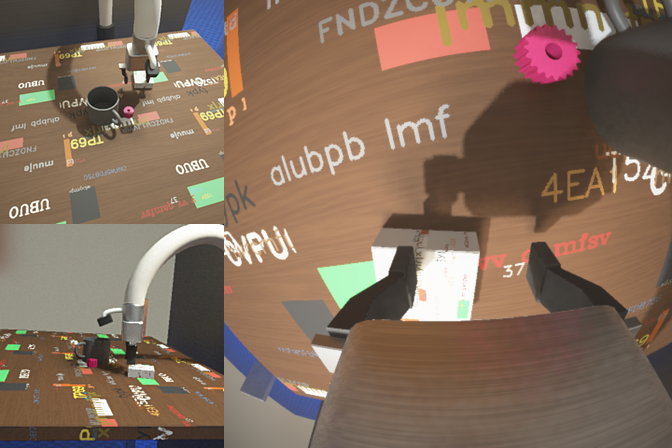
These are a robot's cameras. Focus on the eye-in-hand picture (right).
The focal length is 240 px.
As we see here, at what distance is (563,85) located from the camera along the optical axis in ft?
0.372

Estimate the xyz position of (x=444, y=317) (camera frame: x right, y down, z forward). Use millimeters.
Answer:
(-3, 66, 159)

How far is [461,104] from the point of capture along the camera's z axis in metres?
0.122

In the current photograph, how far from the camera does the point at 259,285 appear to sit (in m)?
0.188

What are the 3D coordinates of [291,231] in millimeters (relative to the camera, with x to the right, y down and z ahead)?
(-123, 6, 159)

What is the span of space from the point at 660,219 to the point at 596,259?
75 millimetres

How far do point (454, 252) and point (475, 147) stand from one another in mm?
62

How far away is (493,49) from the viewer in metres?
0.106

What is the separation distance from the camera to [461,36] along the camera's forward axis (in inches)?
4.08

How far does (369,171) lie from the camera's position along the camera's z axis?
139 millimetres

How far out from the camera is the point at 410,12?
9.6 centimetres

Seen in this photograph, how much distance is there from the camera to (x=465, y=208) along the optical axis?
150mm

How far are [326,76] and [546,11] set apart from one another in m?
0.138

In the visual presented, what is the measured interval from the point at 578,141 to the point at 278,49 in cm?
20.8

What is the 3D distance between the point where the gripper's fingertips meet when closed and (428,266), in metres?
0.027

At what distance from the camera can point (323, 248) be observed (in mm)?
165

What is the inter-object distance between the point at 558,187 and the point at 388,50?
0.134 meters

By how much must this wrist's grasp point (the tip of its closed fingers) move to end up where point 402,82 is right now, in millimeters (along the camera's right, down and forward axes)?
(-40, -101, -14)

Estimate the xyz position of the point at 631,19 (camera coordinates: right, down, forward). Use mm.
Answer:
(125, -142, 84)

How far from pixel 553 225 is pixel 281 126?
201 millimetres
